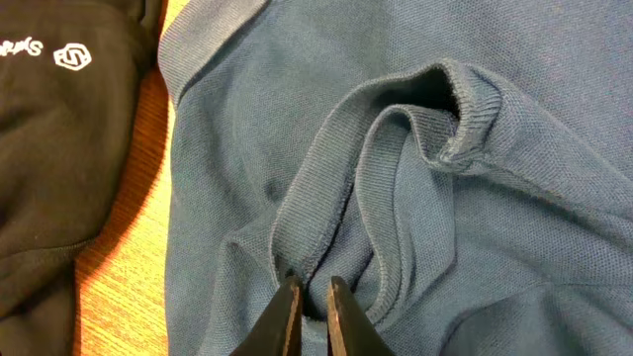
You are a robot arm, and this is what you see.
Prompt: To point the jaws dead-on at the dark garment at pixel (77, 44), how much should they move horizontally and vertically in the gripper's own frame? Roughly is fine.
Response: 14 cm left; 6 cm up

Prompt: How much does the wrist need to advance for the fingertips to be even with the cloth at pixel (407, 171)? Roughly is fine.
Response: 4 cm

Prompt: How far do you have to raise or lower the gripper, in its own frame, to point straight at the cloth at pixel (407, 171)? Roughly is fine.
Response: 2 cm up

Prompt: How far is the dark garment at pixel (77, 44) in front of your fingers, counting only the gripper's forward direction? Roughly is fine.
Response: 13 cm

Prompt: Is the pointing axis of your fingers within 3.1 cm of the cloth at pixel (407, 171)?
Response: No

